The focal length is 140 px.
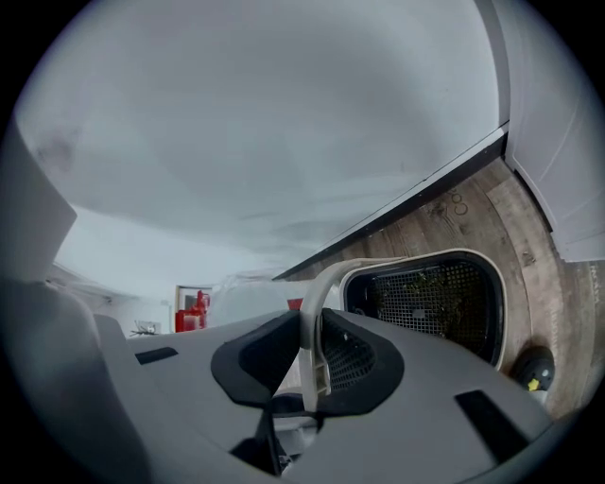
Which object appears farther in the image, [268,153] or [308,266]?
[308,266]

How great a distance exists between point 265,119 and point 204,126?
0.242 feet

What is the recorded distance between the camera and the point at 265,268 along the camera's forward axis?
2.133 ft

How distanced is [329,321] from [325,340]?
0.77 inches

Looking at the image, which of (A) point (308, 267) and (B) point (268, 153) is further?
(A) point (308, 267)

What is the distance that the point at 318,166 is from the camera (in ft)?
0.662

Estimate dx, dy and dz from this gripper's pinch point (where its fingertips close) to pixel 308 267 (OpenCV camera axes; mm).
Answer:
(19, 84, 569)

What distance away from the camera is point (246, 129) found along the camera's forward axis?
0.138m

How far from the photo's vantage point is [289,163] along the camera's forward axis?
0.191m

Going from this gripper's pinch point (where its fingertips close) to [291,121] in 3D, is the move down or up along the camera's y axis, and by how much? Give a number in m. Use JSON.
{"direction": "up", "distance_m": 0.189}

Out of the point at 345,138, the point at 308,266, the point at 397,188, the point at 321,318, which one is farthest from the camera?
the point at 308,266

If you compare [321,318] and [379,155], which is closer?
[321,318]

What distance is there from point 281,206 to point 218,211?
0.130 m

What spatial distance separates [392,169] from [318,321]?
0.828ft

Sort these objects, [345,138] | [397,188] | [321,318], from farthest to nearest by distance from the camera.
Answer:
[397,188]
[345,138]
[321,318]

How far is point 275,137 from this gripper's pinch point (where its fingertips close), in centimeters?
18.8

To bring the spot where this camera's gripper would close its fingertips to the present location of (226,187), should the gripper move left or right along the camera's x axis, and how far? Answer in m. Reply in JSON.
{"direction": "left", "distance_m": 0.127}

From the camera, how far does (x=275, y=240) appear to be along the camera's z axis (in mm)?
407

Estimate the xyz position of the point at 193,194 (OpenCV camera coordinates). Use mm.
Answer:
(-202, -81, 211)

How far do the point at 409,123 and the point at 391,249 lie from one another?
0.326 meters

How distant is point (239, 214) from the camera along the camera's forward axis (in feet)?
0.925

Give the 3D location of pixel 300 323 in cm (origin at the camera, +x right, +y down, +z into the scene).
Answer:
(-0.4, 6.3, 9.7)

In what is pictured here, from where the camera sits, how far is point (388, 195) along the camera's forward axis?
0.882 feet

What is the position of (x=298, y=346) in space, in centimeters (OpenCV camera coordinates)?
(-0.6, 8.4, 9.6)

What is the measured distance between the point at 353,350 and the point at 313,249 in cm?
43.5

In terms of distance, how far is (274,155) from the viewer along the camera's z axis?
6.97 inches

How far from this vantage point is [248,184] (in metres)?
0.217
